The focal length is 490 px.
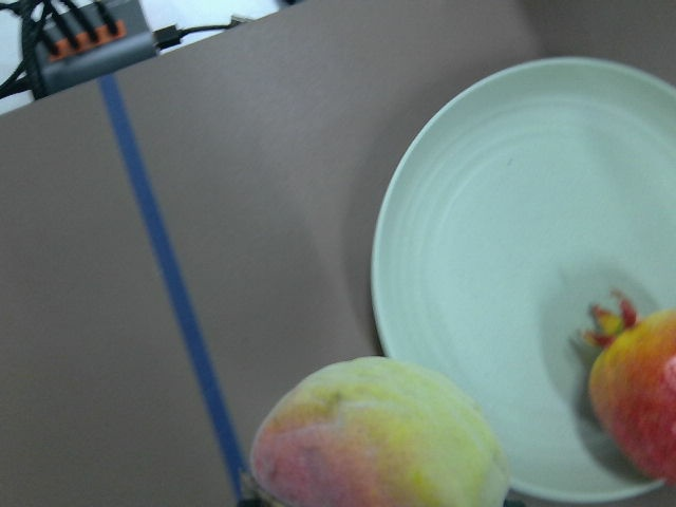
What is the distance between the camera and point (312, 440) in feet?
0.467

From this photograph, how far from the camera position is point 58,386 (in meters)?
0.265

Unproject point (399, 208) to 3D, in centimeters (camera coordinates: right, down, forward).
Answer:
(3.4, -2.4, 26.6)

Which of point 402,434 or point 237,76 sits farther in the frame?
point 237,76

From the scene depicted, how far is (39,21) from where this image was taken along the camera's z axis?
36.4cm

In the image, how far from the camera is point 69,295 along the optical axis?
0.891ft

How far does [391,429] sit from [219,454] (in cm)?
16.2

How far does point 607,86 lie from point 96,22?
36.6 cm

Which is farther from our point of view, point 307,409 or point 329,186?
point 329,186

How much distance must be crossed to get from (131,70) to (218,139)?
67mm

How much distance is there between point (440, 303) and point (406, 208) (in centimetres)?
5.7

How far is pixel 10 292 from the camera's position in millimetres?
269

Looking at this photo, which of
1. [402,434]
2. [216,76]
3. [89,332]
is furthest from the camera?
[216,76]

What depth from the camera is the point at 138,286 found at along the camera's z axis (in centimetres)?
27.5

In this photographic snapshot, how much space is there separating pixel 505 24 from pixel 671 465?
0.867 ft

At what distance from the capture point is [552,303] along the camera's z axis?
285 mm

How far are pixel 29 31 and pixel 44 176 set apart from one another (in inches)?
6.43

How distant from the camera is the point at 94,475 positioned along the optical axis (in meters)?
0.261

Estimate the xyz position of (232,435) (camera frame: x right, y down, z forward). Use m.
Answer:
(-0.058, 0.102, 0.269)

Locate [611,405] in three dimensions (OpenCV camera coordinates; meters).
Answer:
(0.141, 0.079, 0.250)

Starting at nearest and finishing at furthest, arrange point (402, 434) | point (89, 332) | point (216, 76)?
point (402, 434), point (89, 332), point (216, 76)

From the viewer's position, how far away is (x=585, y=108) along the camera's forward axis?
0.975 feet

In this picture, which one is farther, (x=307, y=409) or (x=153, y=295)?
(x=153, y=295)
